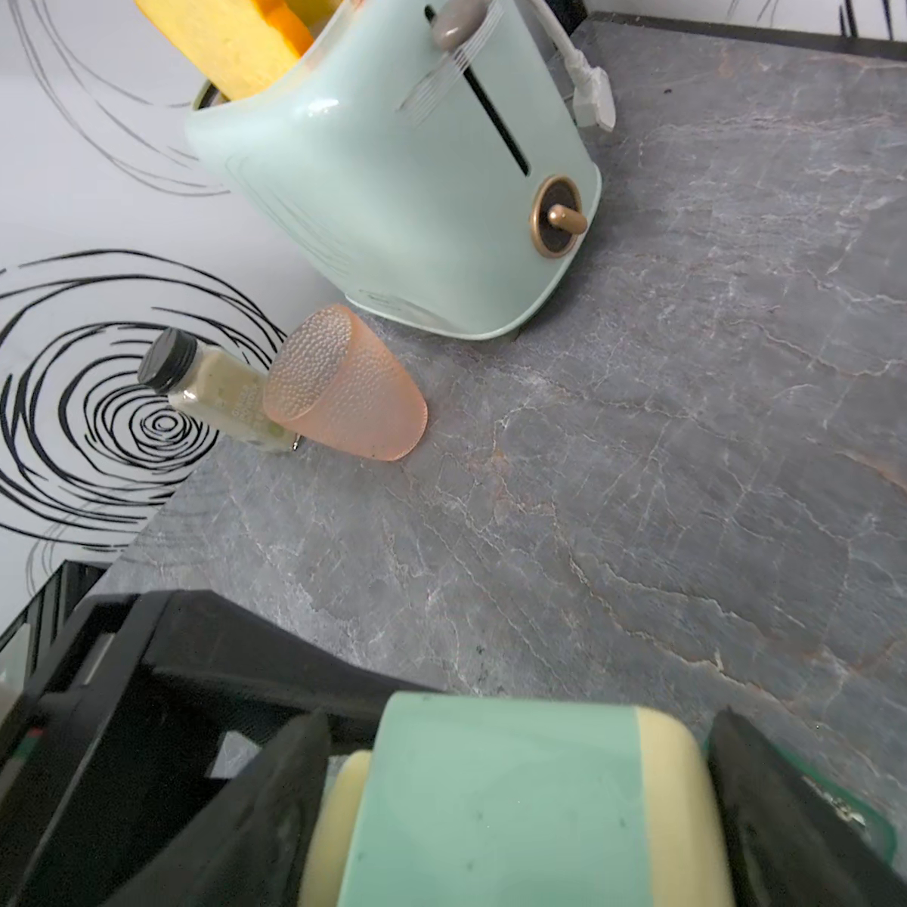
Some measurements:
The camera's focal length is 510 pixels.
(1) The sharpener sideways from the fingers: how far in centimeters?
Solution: Left by 0.4 centimeters
